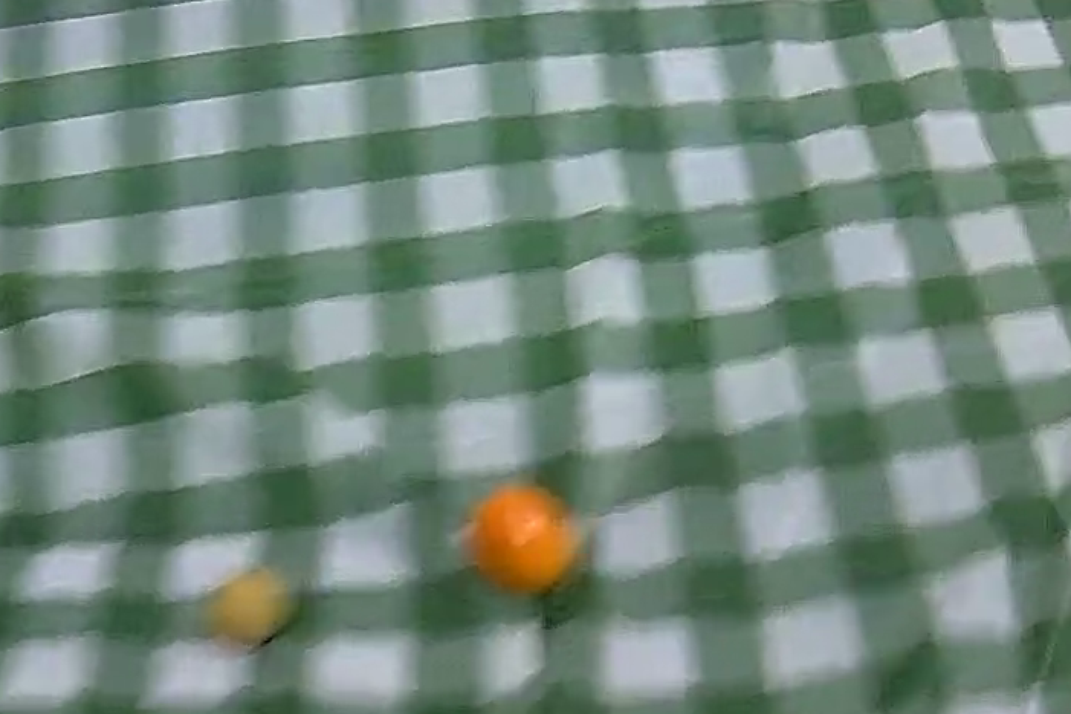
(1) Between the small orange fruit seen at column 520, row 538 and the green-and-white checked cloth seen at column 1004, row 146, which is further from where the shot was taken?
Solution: green-and-white checked cloth
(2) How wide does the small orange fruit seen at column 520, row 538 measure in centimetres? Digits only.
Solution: 4.2
